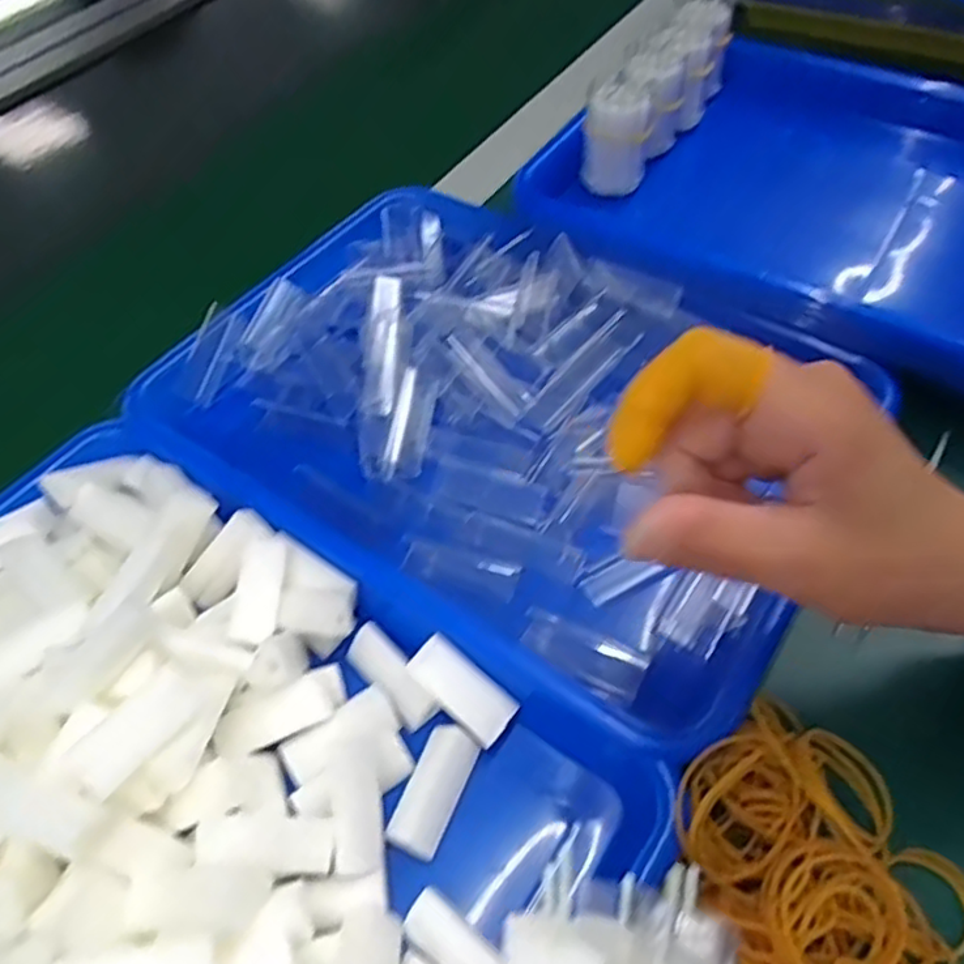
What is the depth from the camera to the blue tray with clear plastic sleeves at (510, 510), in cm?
40.2
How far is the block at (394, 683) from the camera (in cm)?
32.2
